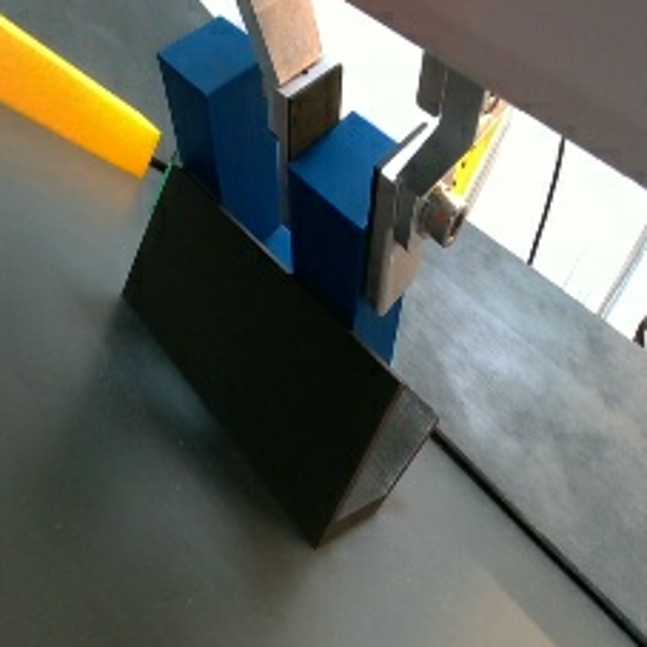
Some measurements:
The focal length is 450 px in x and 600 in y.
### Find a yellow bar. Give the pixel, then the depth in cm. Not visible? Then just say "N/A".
[47, 86], 31.5 cm

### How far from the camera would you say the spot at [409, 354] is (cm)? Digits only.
39.3

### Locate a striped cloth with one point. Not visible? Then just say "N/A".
N/A

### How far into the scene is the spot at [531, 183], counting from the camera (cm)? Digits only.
55.5

